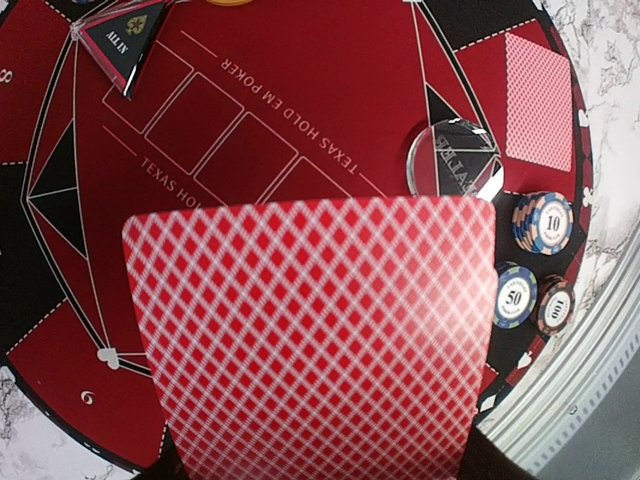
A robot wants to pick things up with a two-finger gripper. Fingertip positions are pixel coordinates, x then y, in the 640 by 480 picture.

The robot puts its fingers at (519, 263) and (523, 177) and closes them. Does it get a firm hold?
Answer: No

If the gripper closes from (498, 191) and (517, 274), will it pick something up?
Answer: No

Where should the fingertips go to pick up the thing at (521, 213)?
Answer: [[534, 264], [536, 175]]

